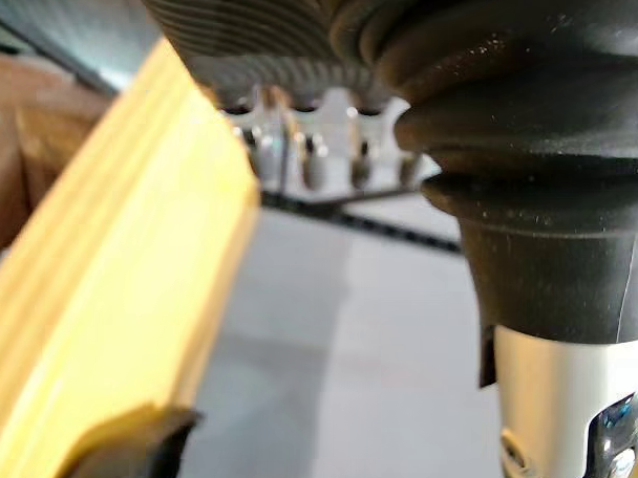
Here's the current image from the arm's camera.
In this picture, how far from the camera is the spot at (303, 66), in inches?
3.3 inches
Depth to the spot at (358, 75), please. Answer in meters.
0.085 meters
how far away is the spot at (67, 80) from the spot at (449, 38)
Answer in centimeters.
52.0 centimeters
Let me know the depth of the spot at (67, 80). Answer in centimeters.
40.9 centimeters
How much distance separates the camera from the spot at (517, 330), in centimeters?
5.9 centimeters
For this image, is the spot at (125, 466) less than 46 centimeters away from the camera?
yes
